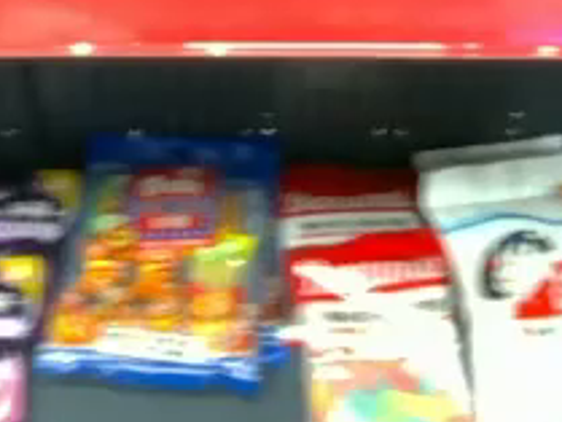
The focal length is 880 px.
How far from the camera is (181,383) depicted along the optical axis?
0.637 m

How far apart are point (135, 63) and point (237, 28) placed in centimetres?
42.0

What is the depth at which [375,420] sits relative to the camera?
0.631 m

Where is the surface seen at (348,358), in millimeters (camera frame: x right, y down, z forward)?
(48, 108, 646)

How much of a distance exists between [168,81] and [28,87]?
0.121 meters

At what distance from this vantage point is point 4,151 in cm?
79.0

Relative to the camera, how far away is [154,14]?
12.63 inches

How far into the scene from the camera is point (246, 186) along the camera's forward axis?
0.744 m

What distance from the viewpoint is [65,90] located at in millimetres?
744

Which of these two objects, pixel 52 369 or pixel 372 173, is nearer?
pixel 52 369

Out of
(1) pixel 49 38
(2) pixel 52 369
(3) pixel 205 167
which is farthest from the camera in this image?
(3) pixel 205 167

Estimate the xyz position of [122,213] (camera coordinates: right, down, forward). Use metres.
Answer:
(-0.130, 0.003, 0.713)

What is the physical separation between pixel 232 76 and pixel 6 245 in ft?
0.768

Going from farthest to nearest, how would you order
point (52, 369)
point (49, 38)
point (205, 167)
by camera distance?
point (205, 167), point (52, 369), point (49, 38)

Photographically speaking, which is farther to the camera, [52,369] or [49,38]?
[52,369]

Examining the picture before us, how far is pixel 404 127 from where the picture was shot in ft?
2.587

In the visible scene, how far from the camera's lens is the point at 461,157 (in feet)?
2.488

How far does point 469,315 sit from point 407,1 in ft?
1.289

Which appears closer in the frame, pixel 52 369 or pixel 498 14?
pixel 498 14

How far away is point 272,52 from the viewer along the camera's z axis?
1.072ft

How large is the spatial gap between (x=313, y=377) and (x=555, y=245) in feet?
0.710

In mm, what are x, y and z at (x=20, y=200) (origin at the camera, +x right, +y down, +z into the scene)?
(-224, -8, 745)

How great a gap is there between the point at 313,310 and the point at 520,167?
21.4cm
